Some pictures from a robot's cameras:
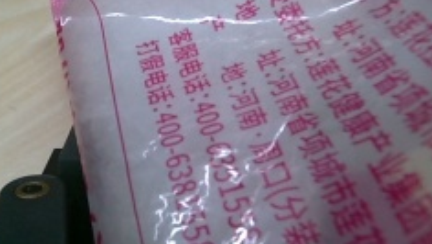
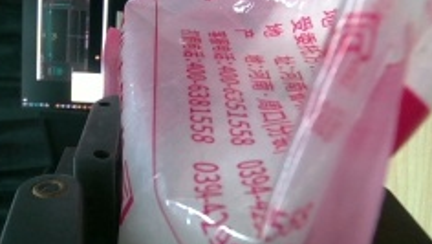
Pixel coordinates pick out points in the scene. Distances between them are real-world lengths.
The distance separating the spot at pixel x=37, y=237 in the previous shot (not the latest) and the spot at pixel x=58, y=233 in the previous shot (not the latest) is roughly 3 millimeters.
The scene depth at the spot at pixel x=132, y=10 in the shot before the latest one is 124 millimeters.
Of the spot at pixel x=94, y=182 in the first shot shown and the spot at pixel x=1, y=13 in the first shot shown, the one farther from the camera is the spot at pixel x=1, y=13 in the first shot shown.
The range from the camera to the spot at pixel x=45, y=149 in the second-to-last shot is 139 millimeters.
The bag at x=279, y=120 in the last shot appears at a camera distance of 80 millimeters.
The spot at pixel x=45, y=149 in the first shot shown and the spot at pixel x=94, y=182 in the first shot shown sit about 73 millimeters from each other.
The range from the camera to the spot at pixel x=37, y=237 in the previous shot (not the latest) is 56 millimeters.
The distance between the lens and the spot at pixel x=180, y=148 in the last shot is 75 millimeters.
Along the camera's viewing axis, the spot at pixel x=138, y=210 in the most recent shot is 70 millimeters out.
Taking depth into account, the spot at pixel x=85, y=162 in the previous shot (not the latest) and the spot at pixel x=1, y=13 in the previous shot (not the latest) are 132 millimeters apart.
